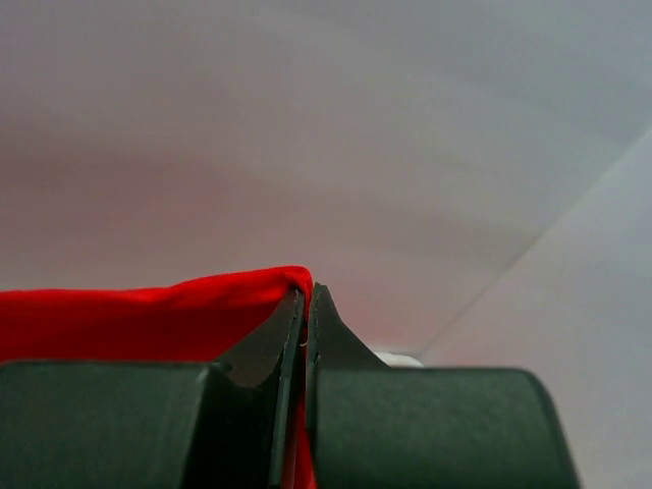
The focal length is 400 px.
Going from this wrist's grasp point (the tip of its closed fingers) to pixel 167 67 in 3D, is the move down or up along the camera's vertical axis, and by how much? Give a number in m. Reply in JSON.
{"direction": "up", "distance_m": 0.143}

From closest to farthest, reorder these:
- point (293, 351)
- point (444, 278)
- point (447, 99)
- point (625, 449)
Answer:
1. point (293, 351)
2. point (447, 99)
3. point (625, 449)
4. point (444, 278)

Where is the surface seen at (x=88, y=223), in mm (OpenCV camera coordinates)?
(-210, -24, 349)

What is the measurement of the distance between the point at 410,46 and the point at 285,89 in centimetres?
9.9

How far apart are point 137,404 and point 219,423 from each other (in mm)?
10

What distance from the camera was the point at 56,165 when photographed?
0.306 m

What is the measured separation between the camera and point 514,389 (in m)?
0.033

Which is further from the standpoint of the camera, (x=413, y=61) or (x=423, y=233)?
(x=423, y=233)

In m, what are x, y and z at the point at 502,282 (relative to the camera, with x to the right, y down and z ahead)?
(0.241, 0.044, 0.543)

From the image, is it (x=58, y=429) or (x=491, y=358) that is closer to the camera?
(x=58, y=429)

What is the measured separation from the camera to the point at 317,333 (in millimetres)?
95

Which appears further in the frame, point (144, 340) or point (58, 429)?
point (144, 340)

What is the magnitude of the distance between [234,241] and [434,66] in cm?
24.1

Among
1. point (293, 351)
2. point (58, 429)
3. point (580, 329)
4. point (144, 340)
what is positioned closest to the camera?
point (58, 429)

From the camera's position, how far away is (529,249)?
513 millimetres

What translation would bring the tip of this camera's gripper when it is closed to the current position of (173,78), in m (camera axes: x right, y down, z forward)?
(-0.102, -0.138, 0.131)

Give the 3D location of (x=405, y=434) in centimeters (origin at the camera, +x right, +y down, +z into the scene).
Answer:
(0.6, 1.4, 3.0)

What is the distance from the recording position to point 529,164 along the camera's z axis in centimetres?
41.0

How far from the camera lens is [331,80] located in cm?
30.5

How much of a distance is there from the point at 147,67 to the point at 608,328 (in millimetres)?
490

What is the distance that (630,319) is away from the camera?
398 millimetres

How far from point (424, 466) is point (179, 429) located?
1.9 centimetres

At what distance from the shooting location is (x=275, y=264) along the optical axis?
1.436ft

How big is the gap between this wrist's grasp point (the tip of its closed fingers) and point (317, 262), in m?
0.300

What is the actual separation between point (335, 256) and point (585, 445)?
334 mm

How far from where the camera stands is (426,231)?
0.451m

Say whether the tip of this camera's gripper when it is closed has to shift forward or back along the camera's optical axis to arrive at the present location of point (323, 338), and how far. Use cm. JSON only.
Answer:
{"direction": "back", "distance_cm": 5.7}
